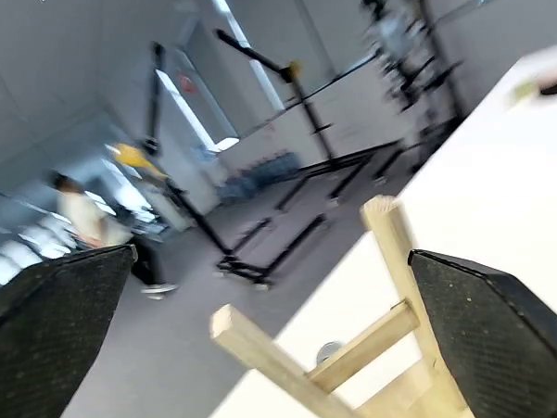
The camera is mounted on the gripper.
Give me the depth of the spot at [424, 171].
Estimated at 753mm.

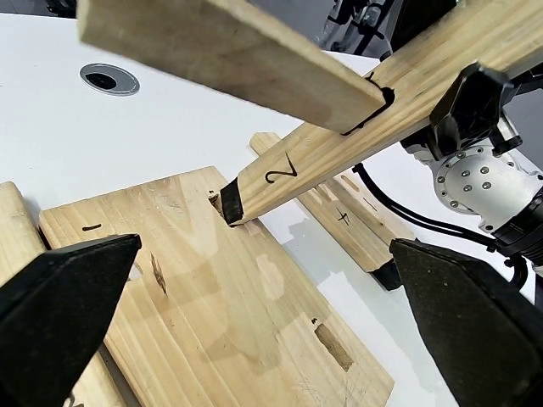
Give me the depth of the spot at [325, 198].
Estimated at 317mm.

